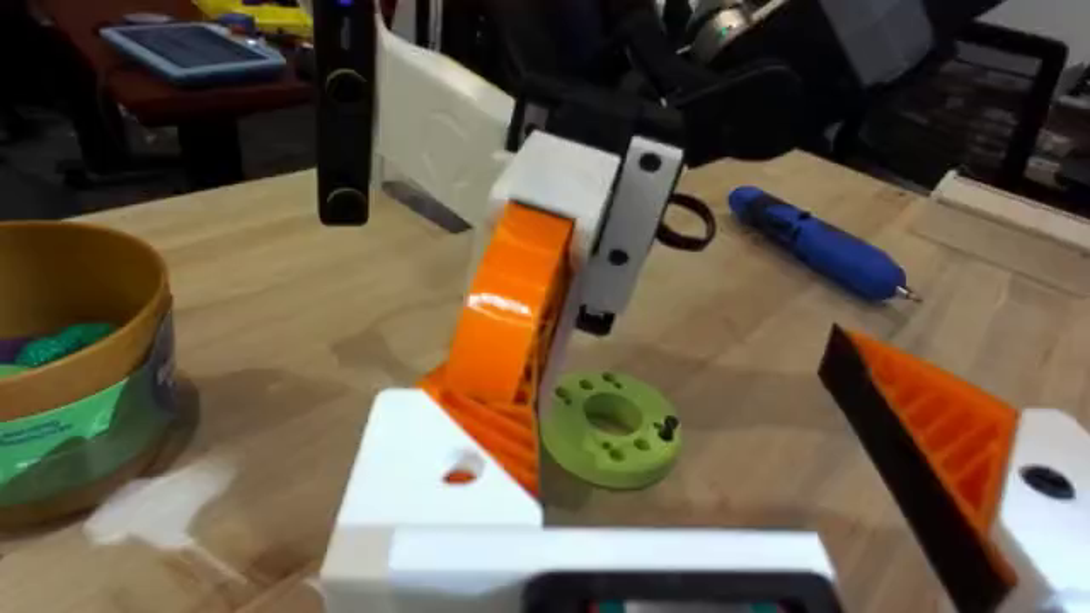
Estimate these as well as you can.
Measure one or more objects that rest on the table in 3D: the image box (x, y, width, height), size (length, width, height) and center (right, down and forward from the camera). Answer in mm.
green round plastic disc: [540, 373, 141, 116]; [81, 79, 21]; [40, 78, 380] mm

